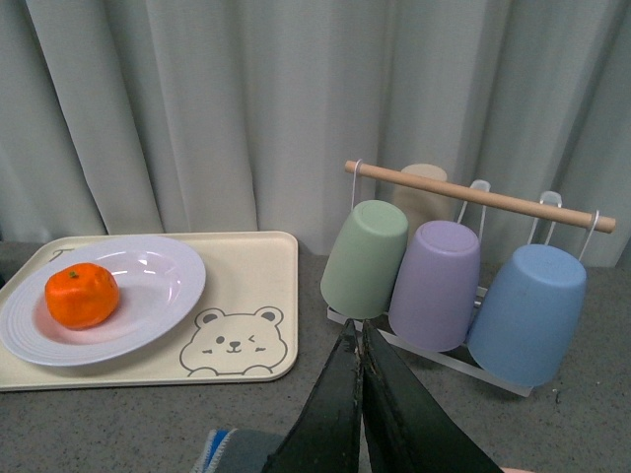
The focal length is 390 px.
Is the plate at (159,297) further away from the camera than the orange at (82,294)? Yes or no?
yes

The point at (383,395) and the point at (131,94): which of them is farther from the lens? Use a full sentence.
Given the point at (383,395) and the point at (131,94), the farther one from the lens is the point at (131,94).

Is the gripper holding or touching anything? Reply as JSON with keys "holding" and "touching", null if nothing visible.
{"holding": null, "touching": null}

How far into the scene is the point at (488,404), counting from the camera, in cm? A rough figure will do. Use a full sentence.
From the lens, the point at (488,404) is about 38 cm away.

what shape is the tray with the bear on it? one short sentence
It's a rectangle with rounded corners.

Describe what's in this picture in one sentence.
An orange sits on a white plate on a cream tray with a bear drawing, next to a rack of upside-down pastel cups on a dark grey surface, with a grey curtain behind and dark gripper fingers in front.

